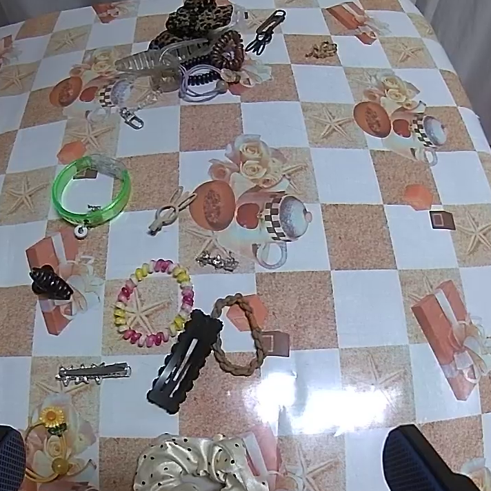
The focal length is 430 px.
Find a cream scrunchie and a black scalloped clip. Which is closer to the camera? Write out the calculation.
Cream scrunchie: pixel (169, 469), depth ≈ 29.3 cm
Black scalloped clip: pixel (192, 347), depth ≈ 33.1 cm
Depths: 29.3 < 33.1
Closer to the camera: cream scrunchie
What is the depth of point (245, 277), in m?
0.353
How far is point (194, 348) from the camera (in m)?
0.331
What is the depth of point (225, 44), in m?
0.415
